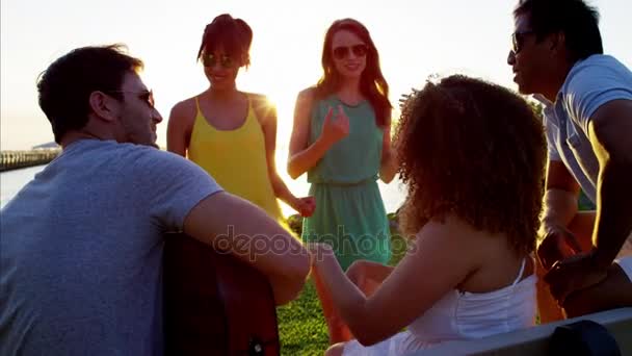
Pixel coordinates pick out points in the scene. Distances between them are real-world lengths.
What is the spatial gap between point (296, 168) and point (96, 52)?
1772 millimetres

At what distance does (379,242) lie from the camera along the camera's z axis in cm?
393

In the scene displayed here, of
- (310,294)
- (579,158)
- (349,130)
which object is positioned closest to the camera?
(579,158)

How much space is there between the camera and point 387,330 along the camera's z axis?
1956mm

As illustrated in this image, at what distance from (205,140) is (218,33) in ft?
1.97

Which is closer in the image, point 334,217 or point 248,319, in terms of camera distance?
point 248,319

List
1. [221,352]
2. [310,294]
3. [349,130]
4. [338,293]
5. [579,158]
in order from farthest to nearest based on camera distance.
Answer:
[310,294], [349,130], [579,158], [338,293], [221,352]

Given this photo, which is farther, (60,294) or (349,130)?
(349,130)

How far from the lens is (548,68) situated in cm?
257

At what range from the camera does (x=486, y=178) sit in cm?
194

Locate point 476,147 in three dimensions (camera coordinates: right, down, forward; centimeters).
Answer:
(46, -9, 194)

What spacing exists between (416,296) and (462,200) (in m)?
0.30

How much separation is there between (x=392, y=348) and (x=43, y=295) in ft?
3.52

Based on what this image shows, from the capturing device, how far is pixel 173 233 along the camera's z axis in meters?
1.86

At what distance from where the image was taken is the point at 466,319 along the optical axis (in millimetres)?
1986

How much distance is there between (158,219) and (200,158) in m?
2.10

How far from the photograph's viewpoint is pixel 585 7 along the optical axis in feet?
8.46

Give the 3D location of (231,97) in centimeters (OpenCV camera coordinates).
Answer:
(-50, -47, 400)

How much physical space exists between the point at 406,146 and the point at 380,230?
6.41 feet

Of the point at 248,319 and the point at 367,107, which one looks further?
the point at 367,107

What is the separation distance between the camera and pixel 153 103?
2.30 metres

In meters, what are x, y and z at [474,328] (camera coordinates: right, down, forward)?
(0.46, 0.44, 1.99)

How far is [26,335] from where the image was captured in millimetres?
1762
